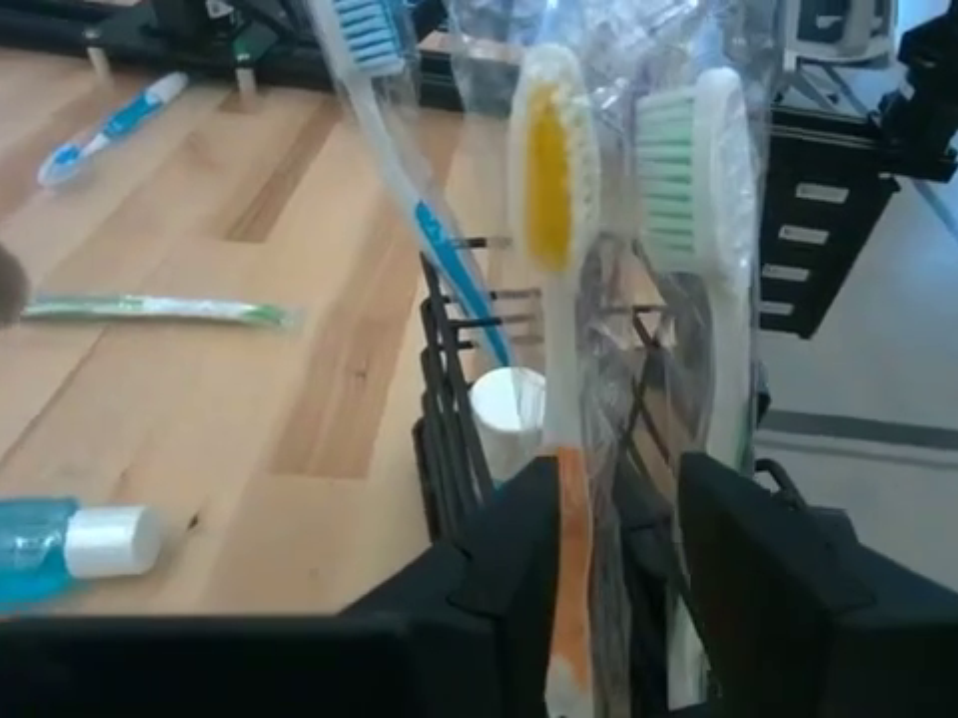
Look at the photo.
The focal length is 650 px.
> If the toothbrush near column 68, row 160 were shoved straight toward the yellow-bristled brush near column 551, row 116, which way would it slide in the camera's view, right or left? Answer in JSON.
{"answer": "right"}
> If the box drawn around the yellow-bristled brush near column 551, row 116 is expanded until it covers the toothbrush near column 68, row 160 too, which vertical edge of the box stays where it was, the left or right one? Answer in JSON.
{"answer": "right"}
